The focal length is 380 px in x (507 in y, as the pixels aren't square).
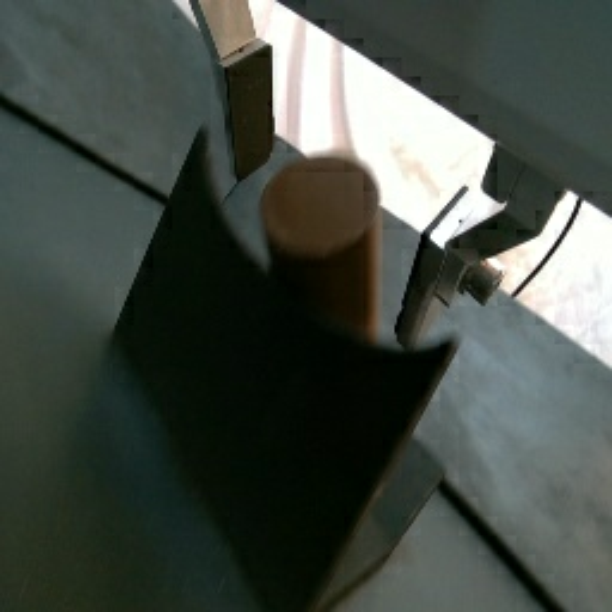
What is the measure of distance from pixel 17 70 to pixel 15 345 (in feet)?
0.954

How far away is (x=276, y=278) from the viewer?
12.1cm

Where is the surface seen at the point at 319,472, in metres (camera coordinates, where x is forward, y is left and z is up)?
(0.103, -0.006, -0.034)

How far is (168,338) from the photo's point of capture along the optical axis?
14.4 cm

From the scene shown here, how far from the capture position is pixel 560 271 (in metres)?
0.462

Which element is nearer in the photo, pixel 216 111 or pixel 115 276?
pixel 115 276

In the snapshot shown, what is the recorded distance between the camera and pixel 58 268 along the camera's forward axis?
170mm

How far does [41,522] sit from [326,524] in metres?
0.068

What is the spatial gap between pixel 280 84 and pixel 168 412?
75.9cm

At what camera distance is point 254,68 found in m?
0.127

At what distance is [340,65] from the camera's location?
0.719m

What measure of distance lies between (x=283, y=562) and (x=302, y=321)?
0.052 m

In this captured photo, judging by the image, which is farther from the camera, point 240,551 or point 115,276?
point 115,276

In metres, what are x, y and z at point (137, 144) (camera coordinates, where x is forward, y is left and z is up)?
(0.404, 0.175, 0.134)

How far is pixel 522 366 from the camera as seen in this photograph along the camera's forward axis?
1.148 ft

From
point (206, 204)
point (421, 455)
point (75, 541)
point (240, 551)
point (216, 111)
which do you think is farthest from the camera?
point (216, 111)

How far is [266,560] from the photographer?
10.8cm

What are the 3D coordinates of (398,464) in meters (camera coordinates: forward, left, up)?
(0.180, -0.048, -0.056)

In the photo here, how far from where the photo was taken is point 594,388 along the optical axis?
0.338 m

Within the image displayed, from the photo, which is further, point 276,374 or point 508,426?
point 508,426

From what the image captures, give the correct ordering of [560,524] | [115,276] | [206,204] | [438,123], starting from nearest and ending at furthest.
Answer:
[206,204], [115,276], [560,524], [438,123]

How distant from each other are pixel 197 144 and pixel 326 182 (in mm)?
60

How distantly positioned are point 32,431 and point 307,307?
80 mm
